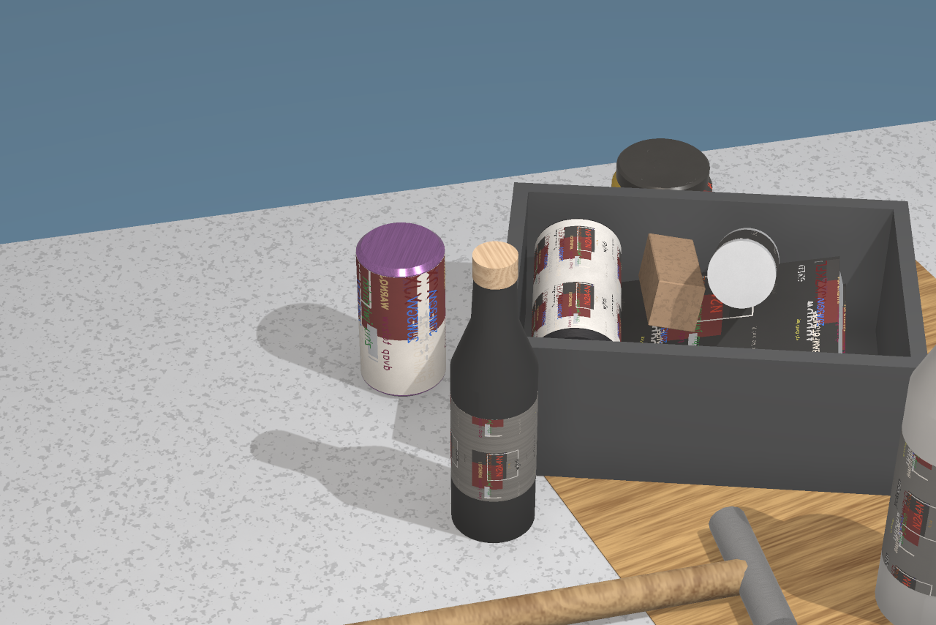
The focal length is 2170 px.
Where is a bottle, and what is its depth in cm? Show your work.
Position in the image: (493, 407)
Opposite edges: (450, 392), (537, 392)
Size in pixels = 537 - 450 = 87 px
Real size ~ 5.9 cm
Distance from the camera = focal length * real size / size in pixels = 2170 * 5.9 / 87 = 147.2 cm
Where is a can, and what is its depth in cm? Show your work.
Position in the image: (401, 309)
Opposite edges: (400, 222), (402, 396)
Size in pixels = sqrt((402 - 400)**2 + (396 - 222)**2) = 174 px
Real size ~ 13.3 cm
Distance from the camera = focal length * real size / size in pixels = 2170 * 13.3 / 174 = 165.9 cm
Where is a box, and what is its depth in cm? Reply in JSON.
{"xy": [671, 282], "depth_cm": 155.4}
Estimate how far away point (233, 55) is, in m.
3.632
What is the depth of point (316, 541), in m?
1.531
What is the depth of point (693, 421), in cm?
153.8
